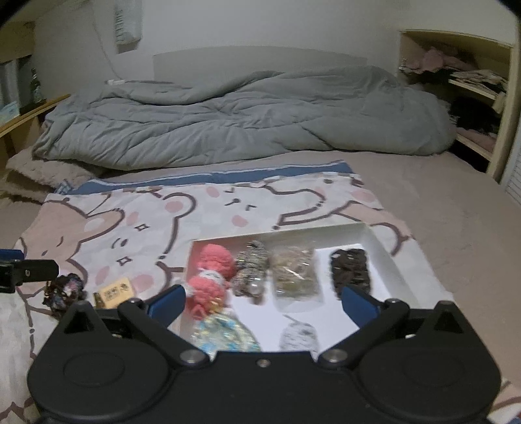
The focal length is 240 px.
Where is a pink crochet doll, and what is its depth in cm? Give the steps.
Location: (207, 287)
Edges: (192, 277), (227, 288)
Size in the image = √((227 − 192)² + (288 − 277)²) = 37 px
Physical size ≈ 5.2 cm
Depth = focal length × physical size ÷ size in the image = 240 × 5.2 ÷ 37 = 33.7 cm
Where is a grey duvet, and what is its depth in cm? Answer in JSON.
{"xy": [134, 124], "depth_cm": 74.4}
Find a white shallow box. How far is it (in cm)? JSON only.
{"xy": [266, 321], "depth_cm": 32.4}
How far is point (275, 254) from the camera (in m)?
0.38
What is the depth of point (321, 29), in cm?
95.7
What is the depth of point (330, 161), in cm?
75.5
